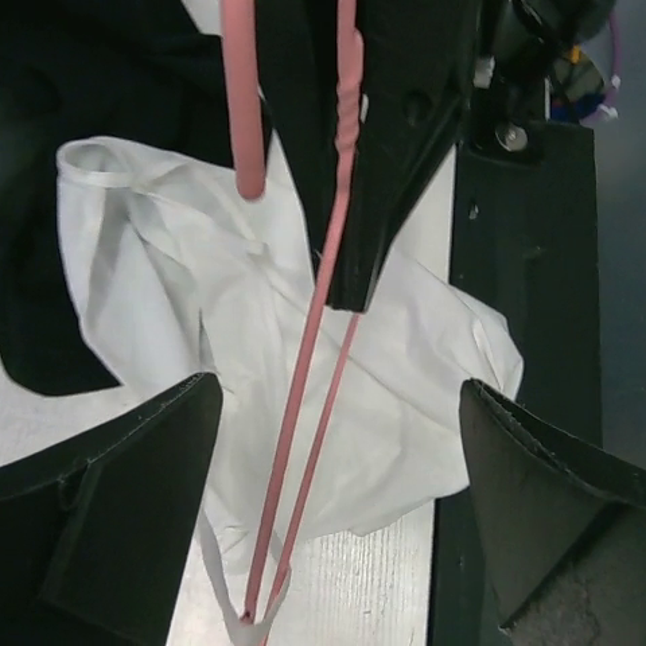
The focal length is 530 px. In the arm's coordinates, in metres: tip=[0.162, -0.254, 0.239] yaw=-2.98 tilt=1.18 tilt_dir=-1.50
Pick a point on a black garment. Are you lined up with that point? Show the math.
Black garment: pixel (39, 74)
Where the gripper would land if it went straight down: (282, 442)
Gap right in the picture ≈ -0.160 m
Gap up in the picture ≈ 0.201 m
Picture right, in the arm's axes = (cos(yaw), sin(yaw)) = (cos(-2.98), sin(-2.98)) = (-0.987, -0.161)
Picture up, in the arm's axes = (-sin(yaw), cos(yaw)) = (0.161, -0.987)
Move = gap right × picture right + gap up × picture up = -0.160 × (-0.987, -0.161) + 0.201 × (0.161, -0.987) = (0.190, -0.173) m
Target = tip + move = (0.162, -0.254) + (0.190, -0.173) = (0.352, -0.427) m
Length of the move = √(0.190² + (-0.173)²) = 0.257 m
Lined up (within 0.02 m)? 0.257 ≥ 0.02, so no
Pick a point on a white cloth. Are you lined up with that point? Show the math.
White cloth: pixel (191, 279)
Where the gripper would land if it went straight down: (282, 442)
Gap right in the picture ≈ -0.068 m
Gap up in the picture ≈ 0.104 m
Picture right, in the arm's axes = (cos(yaw), sin(yaw)) = (cos(-2.98), sin(-2.98)) = (-0.987, -0.161)
Picture up, in the arm's axes = (-sin(yaw), cos(yaw)) = (0.161, -0.987)
Move = gap right × picture right + gap up × picture up = -0.068 × (-0.987, -0.161) + 0.104 × (0.161, -0.987) = (0.084, -0.092) m
Target = tip + move = (0.162, -0.254) + (0.084, -0.092) = (0.246, -0.346) m
Length of the move = √(0.084² + (-0.092)²) = 0.125 m
Lined up (within 0.02 m)? 0.125 ≥ 0.02, so no
